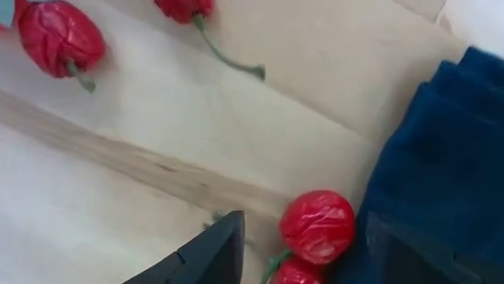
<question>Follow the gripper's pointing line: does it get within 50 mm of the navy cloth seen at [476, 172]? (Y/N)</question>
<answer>N</answer>
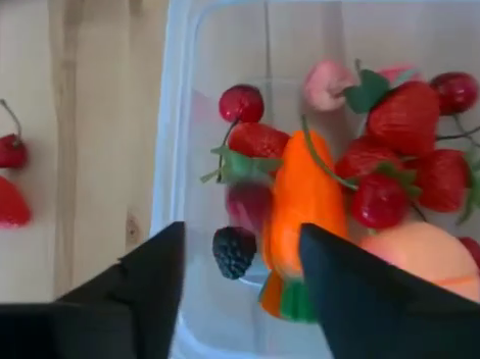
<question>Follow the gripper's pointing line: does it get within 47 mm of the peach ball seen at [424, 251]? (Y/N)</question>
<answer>N</answer>
